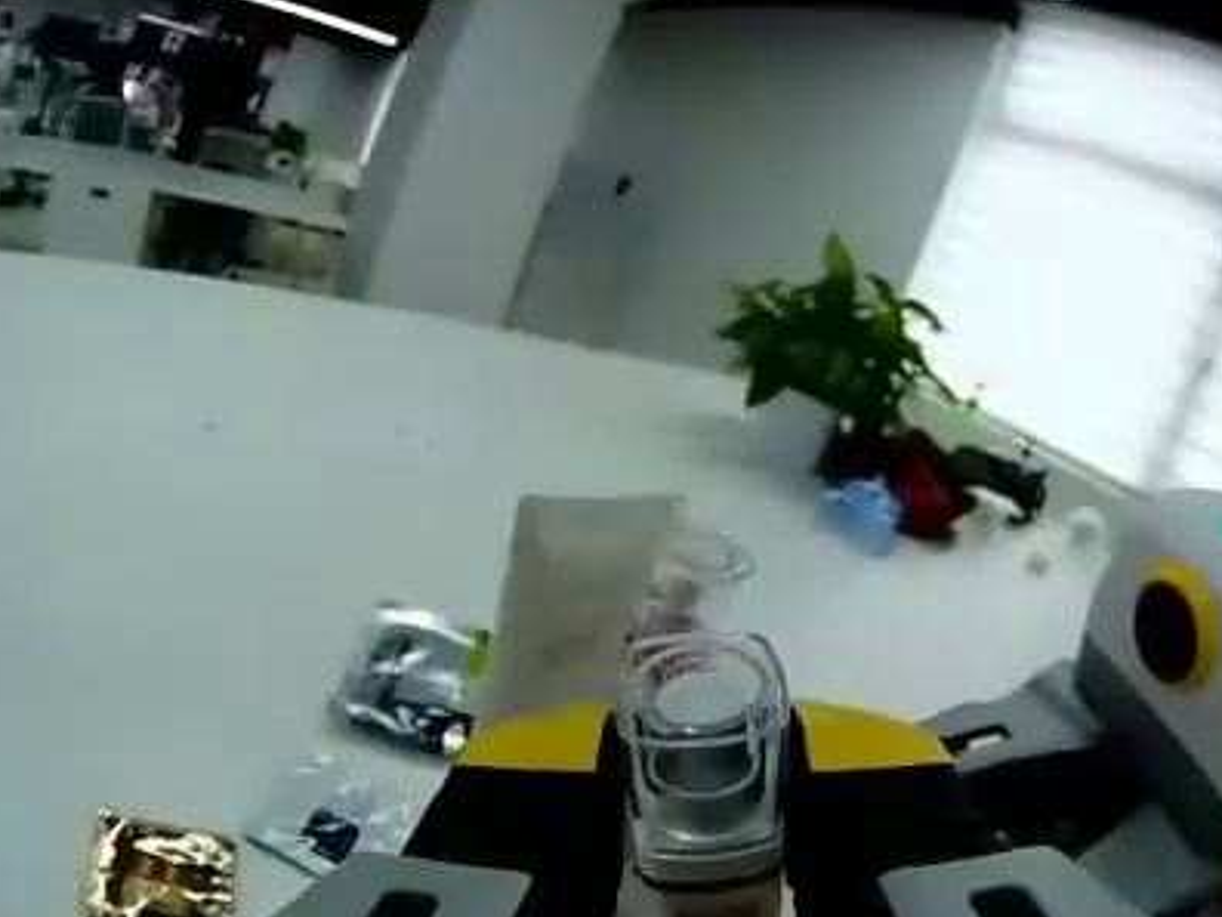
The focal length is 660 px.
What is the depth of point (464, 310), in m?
2.85
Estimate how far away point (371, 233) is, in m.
2.44
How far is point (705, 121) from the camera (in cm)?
293.0
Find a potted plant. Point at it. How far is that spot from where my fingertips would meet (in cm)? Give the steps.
Where the fingertips would meet: at (669, 681), depth ≈ 12.4 cm
Potted plant: at (825, 353), depth ≈ 92.1 cm
Ahead = object depth − fingertip depth = 92.1 − 12.4 = 79.7 cm
Right of the fingertips ≈ 20.8 cm
Down from the fingertips ≈ -15.8 cm
Distance = √(ahead² + right² + down²) = √(79.7² + 20.8² + (-15.8)²) = 83.9 cm
